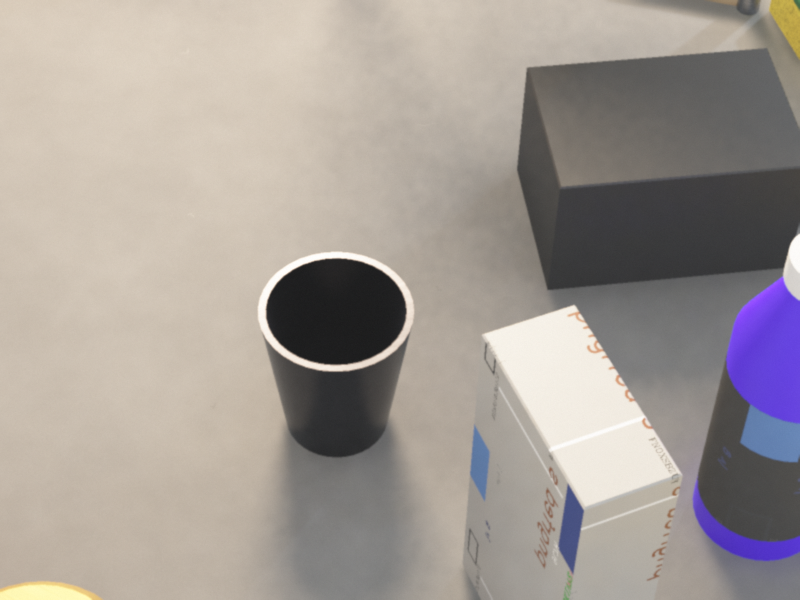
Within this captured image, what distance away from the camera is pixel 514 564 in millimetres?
737

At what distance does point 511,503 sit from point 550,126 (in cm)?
23.3

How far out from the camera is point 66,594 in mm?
669

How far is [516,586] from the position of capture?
744mm

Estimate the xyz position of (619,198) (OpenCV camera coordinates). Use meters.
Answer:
(0.102, -0.047, 0.870)

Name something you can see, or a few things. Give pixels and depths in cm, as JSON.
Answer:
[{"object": "cup", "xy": [335, 331], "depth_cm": 85.3}]

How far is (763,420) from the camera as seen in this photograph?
746 mm

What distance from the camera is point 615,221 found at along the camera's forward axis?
882 millimetres

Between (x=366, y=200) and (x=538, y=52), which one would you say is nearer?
(x=366, y=200)

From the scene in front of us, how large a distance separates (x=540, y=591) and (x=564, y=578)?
34mm

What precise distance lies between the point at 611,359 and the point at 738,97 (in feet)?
0.46

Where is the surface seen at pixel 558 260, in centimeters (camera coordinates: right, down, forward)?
(7.6, -1.9, 89.8)

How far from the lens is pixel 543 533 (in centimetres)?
69.2

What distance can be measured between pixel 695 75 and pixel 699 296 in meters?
0.11

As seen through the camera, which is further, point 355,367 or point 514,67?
point 514,67

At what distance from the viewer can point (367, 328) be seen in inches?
33.34

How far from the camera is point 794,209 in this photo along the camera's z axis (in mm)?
893

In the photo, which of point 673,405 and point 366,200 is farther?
point 366,200
